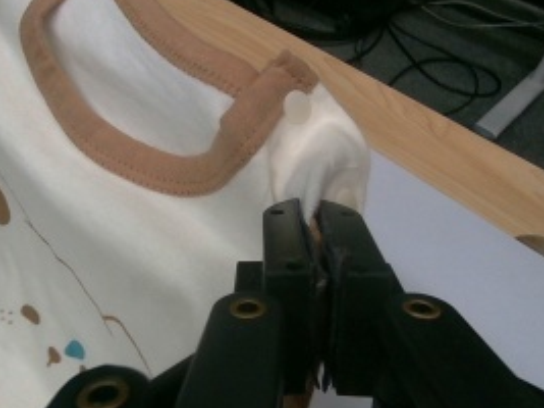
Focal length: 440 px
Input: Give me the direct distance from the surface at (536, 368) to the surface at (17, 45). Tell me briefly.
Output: Approximately 26.1 cm.
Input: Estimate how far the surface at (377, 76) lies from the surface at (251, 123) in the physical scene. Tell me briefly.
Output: approx 145.5 cm
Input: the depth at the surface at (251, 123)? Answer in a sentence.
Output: I'd say 11.3 cm.
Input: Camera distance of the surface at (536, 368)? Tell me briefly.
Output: 21.0 cm from the camera.
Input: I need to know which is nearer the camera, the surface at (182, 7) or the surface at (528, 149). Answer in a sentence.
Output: I'd say the surface at (182, 7).
